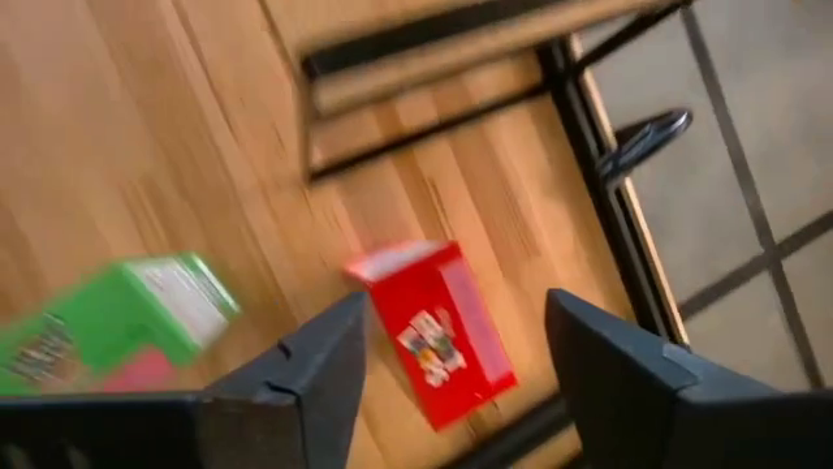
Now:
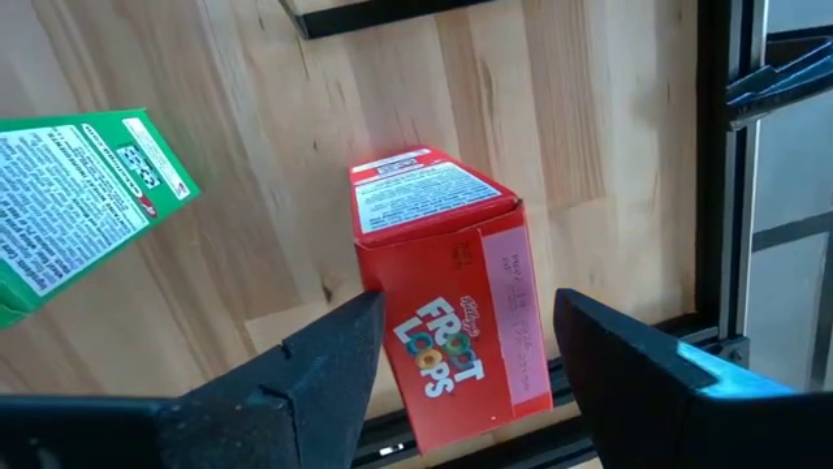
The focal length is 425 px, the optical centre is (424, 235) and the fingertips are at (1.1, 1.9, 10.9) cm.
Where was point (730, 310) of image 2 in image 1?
[665, 324]
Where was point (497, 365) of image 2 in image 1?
[472, 354]
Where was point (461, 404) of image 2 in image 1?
[454, 387]
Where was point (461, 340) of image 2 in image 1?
[444, 340]
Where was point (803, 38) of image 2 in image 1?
[633, 128]
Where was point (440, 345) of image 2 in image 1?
[432, 346]
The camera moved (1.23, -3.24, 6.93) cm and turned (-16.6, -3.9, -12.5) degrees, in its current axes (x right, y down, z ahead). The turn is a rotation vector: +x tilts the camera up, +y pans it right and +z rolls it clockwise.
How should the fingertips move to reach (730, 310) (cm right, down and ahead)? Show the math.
Same point in image 1: (665, 324)
Lens distortion: small
Corrected for the turn = (665, 324) rotated by (16.6, 3.9, 12.5) degrees = (683, 255)
Parallax in y = 255 - 310 = -55 px
Pixels from centre = 255 - 235 = 20 px
Depth = (focal length × move down - pixels from centre × move ahead) / parallax = (425 × (-3.24) - 20 × 6.93) / (-55) = (-1377 - 138.6) / (-55) = -1515.6 / (-55) = 27.6 cm
Right of the camera ≈ 20.2 cm
Down from the camera ≈ 5.0 cm
Offset = (right, down, depth) - fingertips = (20.2, 5.0, 27.6) - (1.1, 1.9, 10.9) = (19.1, 3.1, 16.7) cm
Between the fingers? no
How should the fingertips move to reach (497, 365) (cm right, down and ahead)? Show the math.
Same point in image 1: (472, 354)
Lens distortion: small
Corrected for the turn = (472, 354) rotated by (16.6, 3.9, 12.5) degrees = (486, 240)
Parallax in y = 240 - 365 = -125 px
Pixels from centre = 240 - 235 = 5 px
Depth = (focal length × move down - pixels from centre × move ahead) / parallax = (425 × (-3.24) - 5 × 6.93) / (-125) = (-1377 - 34.65) / (-125) = -1411.65 / (-125) = 11.3 cm
Right of the camera = (x - centre x) × depth / focal length = (497 - 424) × 11.3 / 425 = 1.9 cm
Down from the camera = (y - centre y) × depth / focal length = (365 - 235) × 11.3 / 425 = 3.5 cm
Offset = (right, down, depth) - fingertips = (1.9, 3.5, 11.3) - (1.1, 1.9, 10.9) = (0.8, 1.6, 0.4) cm
Between the fingers? maybe
